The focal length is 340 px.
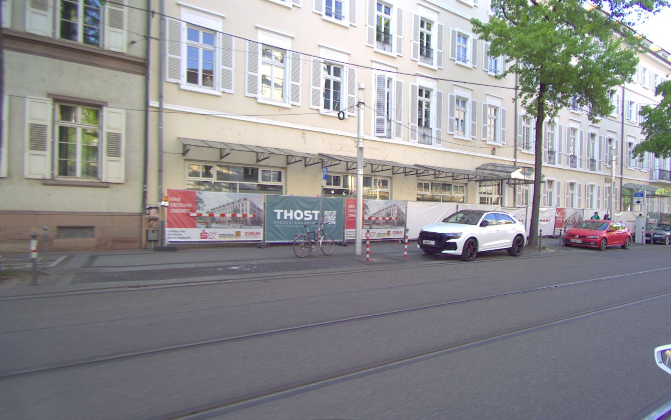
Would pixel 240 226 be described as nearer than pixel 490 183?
Yes

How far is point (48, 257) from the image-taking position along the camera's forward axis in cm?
911

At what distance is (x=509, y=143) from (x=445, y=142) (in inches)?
232

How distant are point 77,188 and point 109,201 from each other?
0.92 meters

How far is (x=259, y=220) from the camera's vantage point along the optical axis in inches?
525

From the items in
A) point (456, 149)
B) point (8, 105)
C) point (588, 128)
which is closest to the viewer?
point (8, 105)

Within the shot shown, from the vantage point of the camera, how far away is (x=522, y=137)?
2313cm

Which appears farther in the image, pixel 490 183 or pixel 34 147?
pixel 490 183

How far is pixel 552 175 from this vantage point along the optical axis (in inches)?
974

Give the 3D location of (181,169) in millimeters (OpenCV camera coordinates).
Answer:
(-5675, -1489, 12468)

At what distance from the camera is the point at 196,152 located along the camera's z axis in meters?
12.6

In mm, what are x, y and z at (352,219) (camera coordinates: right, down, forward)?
(615, 296, 15186)

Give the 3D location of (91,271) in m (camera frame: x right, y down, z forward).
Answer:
(-5.53, 1.27, 7.71)

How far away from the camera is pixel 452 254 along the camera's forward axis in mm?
12730

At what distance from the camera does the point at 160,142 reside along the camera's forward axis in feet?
39.3

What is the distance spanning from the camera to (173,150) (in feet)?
40.0

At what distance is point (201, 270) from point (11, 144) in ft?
23.8

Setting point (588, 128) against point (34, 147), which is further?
point (588, 128)

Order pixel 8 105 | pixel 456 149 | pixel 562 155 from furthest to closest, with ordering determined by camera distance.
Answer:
1. pixel 562 155
2. pixel 456 149
3. pixel 8 105

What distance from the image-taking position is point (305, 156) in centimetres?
1483

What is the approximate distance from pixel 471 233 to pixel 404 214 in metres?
4.87

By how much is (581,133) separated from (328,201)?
919 inches

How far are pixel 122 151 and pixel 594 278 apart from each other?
1409 cm
